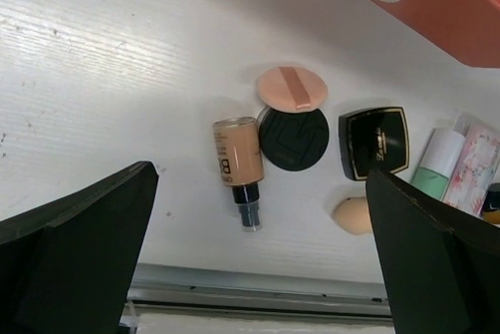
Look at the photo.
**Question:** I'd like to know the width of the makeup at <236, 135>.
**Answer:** 0.035 meters.

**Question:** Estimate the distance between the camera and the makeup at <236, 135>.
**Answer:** 0.313 meters.

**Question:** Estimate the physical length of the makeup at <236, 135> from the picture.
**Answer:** 0.096 meters.

